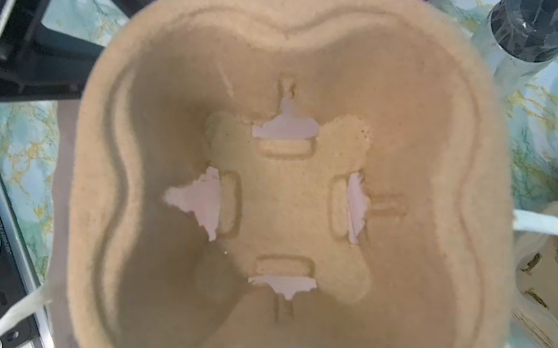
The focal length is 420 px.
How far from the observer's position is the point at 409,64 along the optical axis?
0.107 m

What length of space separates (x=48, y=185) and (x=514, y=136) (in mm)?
470

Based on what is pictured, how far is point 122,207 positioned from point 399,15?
0.078 m

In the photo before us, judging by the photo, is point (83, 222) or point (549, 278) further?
point (549, 278)

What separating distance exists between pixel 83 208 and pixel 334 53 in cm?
7.1

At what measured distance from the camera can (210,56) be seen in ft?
0.356

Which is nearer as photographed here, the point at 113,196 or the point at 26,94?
the point at 113,196

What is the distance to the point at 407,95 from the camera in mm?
113

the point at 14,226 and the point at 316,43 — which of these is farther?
the point at 14,226

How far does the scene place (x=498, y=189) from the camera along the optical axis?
0.095 metres

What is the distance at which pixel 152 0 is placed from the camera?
0.435 ft

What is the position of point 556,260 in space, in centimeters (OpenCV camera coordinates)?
(23.9, 7.0, 37.5)

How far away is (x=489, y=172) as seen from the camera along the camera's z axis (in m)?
0.096

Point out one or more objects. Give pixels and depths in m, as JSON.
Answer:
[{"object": "pulp cup carrier", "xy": [289, 57], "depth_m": 0.105}]

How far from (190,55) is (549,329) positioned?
13.33 inches

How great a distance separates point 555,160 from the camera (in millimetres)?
420

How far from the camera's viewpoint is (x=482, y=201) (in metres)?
0.096

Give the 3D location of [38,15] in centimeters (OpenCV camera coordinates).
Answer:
(-7.3, -4.6, 12.2)
